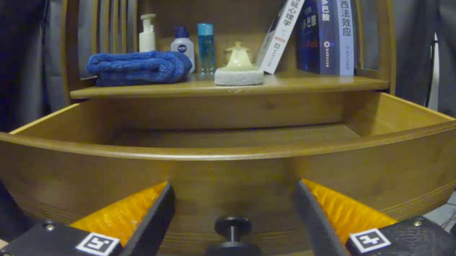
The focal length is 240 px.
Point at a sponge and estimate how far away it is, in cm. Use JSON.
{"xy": [228, 77], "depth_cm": 33.0}
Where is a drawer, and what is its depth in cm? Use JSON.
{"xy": [69, 176], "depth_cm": 14.0}
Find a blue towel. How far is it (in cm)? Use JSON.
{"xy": [152, 67], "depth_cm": 37.0}
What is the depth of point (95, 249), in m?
0.055
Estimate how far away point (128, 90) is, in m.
0.329
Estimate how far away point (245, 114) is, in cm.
46.0
